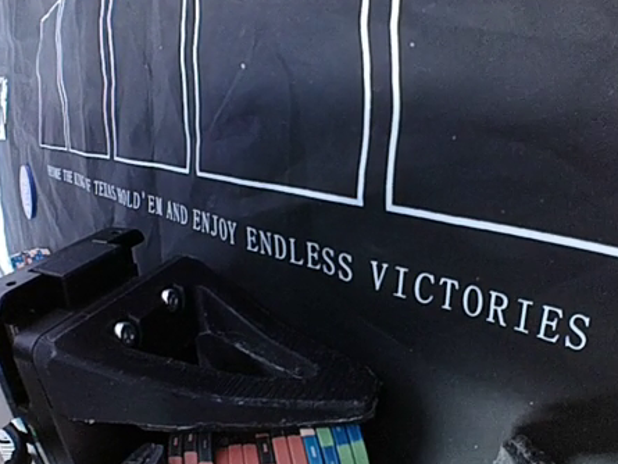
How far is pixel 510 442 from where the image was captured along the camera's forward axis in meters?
0.087

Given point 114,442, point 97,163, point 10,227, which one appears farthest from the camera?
point 10,227

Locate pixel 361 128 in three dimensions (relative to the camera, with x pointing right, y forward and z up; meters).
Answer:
(0.012, 0.106, 0.024)

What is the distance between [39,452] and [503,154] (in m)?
0.145

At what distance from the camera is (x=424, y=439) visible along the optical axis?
0.356 feet

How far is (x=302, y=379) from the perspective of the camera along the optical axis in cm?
10.8

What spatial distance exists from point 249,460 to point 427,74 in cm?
9.0

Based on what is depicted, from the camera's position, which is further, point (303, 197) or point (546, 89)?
point (303, 197)

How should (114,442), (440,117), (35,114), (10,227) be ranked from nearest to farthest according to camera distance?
(440,117) < (114,442) < (35,114) < (10,227)

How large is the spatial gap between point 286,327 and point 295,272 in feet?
0.050

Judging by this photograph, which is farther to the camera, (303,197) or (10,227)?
(10,227)

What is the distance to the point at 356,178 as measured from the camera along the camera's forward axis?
10.9 centimetres

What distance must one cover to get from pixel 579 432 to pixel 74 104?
0.272 meters

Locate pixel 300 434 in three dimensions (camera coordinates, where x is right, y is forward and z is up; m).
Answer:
(-0.002, 0.101, -0.046)

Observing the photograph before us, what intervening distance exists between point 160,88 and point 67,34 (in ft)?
0.422

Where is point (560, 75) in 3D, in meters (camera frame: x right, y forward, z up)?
(0.044, 0.073, 0.028)

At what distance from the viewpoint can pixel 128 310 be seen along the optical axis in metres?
0.119

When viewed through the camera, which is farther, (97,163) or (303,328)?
(97,163)

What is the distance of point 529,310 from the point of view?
0.278 feet

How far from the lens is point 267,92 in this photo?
0.125 metres

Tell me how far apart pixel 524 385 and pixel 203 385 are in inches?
2.74

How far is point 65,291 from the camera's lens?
0.118 meters

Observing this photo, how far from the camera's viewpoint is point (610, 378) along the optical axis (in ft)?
0.243
